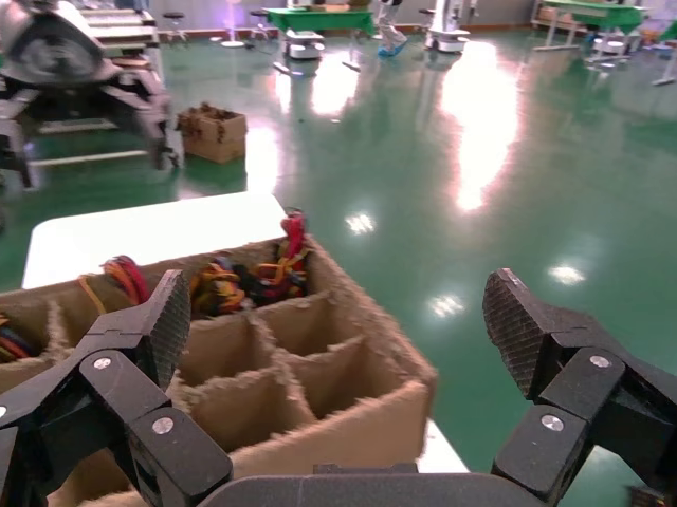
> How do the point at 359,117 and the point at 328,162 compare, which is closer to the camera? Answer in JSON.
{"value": "point at 328,162"}
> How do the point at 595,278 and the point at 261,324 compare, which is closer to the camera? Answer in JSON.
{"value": "point at 261,324"}
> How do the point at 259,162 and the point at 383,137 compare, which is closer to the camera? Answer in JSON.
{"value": "point at 259,162"}
